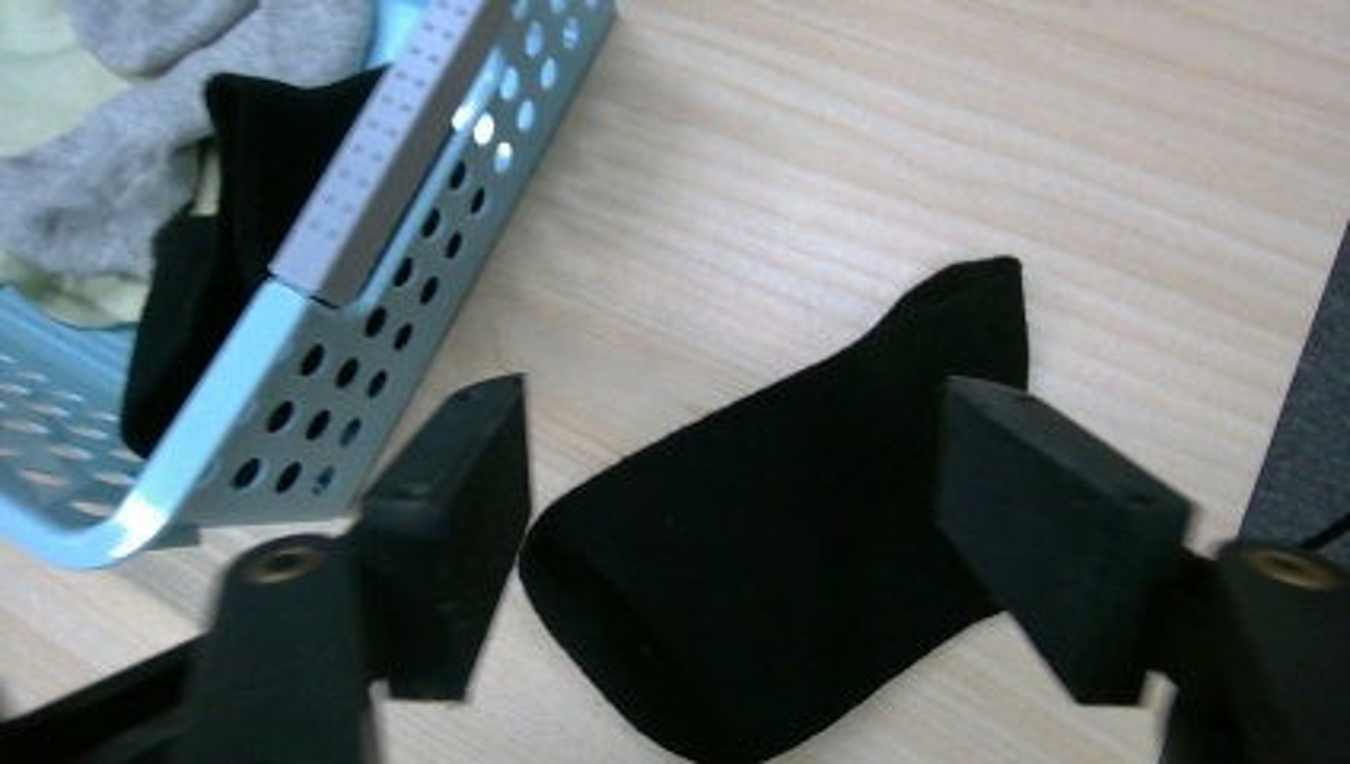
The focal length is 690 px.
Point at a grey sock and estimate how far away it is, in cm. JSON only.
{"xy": [100, 183], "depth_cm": 21.2}
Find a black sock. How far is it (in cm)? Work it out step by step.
Position in the image: (746, 577)
Endpoints: (752, 395), (912, 663)
Span in the image = √((912 − 752)² + (663 − 395)²) = 312 px
Physical span ≈ 8.2 cm
Depth = focal length × physical span ÷ span in the image = 690 × 8.2 ÷ 312 = 18.1 cm
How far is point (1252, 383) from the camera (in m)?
0.187
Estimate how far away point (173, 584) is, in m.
0.214
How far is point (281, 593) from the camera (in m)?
0.061
